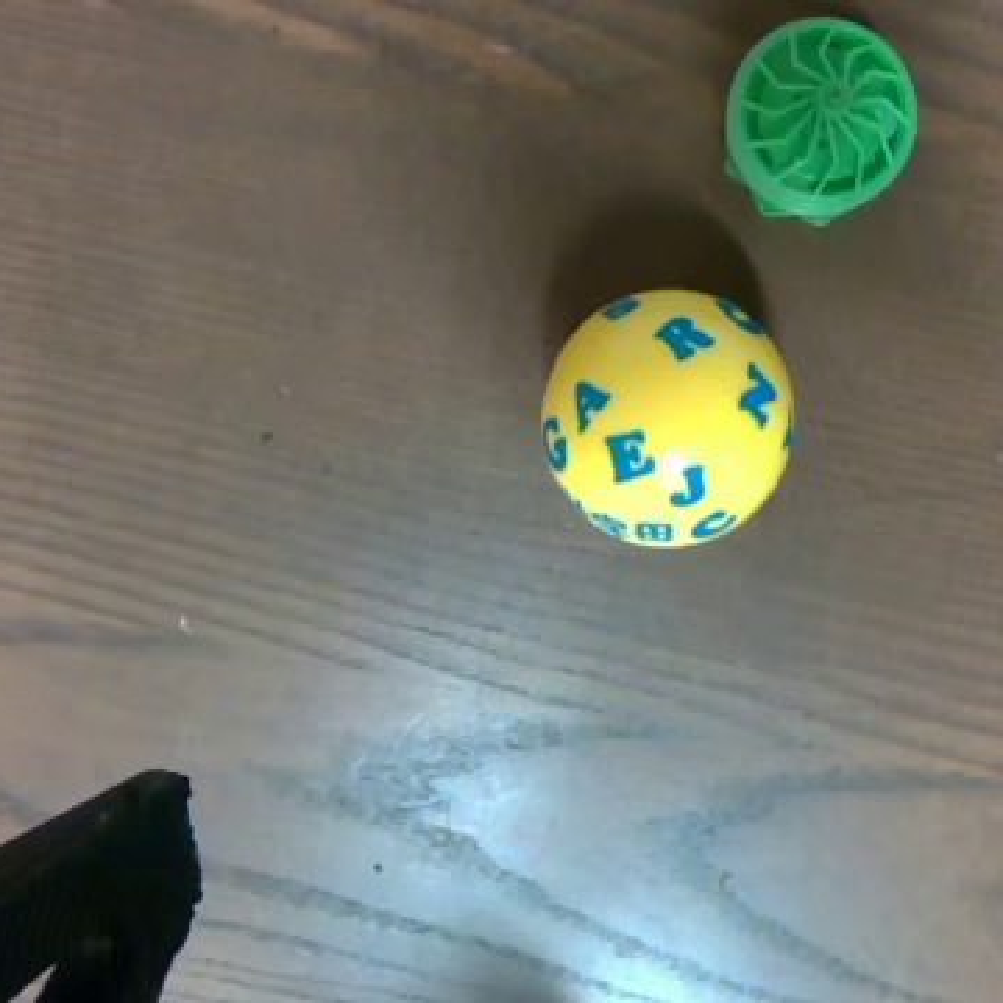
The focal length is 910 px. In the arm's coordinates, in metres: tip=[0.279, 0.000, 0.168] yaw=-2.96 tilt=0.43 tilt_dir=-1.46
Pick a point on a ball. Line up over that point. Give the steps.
Ball: at (667, 419)
Where the gripper would land: (591, 595)
Gap right in the picture ≈ 0.016 m
Gap up in the picture ≈ 0.049 m
Picture right, in the arm's axes = (cos(yaw), sin(yaw)) = (cos(-2.96), sin(-2.96)) = (-0.984, -0.181)
Picture up, in the arm's axes = (-sin(yaw), cos(yaw)) = (0.181, -0.984)
Move = gap right × picture right + gap up × picture up = 0.016 × (-0.984, -0.181) + 0.049 × (0.181, -0.984) = (-0.007, -0.051) m
New position = tip + move = (0.279, 0.000) + (-0.007, -0.051) = (0.272, -0.051) m
Distance to move = √((-0.007)² + (-0.051)²) = 0.051 m
Lined up before the move (within 0.02 m)? 0.051 ≥ 0.02, so no
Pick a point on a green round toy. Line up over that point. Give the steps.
Green round toy: at (820, 115)
Where the gripper would land: (591, 595)
Gap right in the picture ≈ 0.060 m
Gap up in the picture ≈ 0.133 m
Picture right, in the arm's axes = (cos(yaw), sin(yaw)) = (cos(-2.96), sin(-2.96)) = (-0.984, -0.181)
Picture up, in the arm's axes = (-sin(yaw), cos(yaw)) = (0.181, -0.984)
Move = gap right × picture right + gap up × picture up = 0.060 × (-0.984, -0.181) + 0.133 × (0.181, -0.984) = (-0.035, -0.142) m
New position = tip + move = (0.279, 0.000) + (-0.035, -0.142) = (0.244, -0.142) m
Distance to move = √((-0.035)² + (-0.142)²) = 0.146 m
Lined up before the move (within 0.02 m)? 0.146 ≥ 0.02, so no
